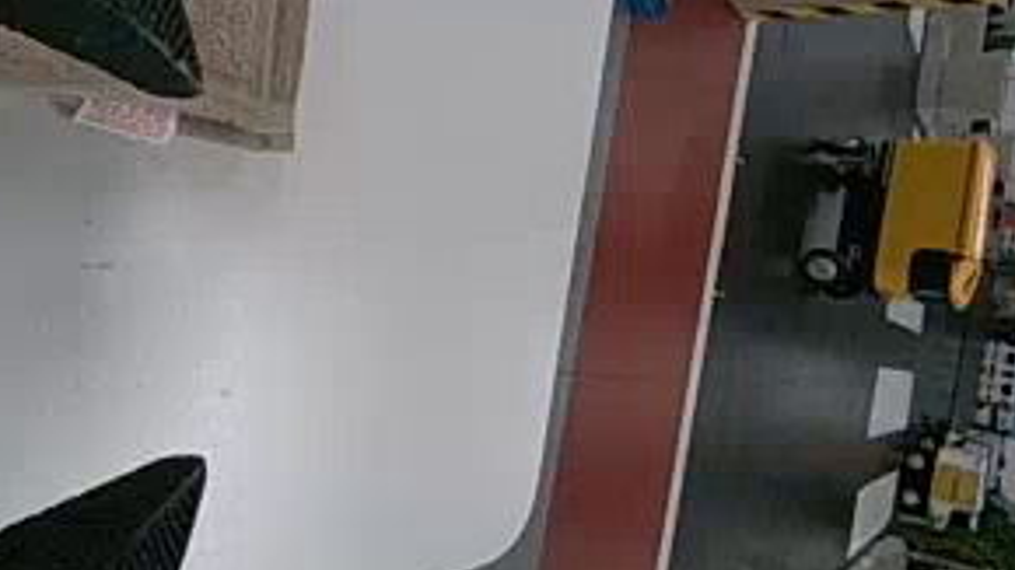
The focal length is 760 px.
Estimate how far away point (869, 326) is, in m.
5.460
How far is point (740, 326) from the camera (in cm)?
319.0
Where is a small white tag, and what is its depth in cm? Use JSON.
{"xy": [145, 124], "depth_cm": 22.6}
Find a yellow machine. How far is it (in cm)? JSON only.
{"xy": [901, 218], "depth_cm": 346.6}
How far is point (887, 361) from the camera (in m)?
6.125
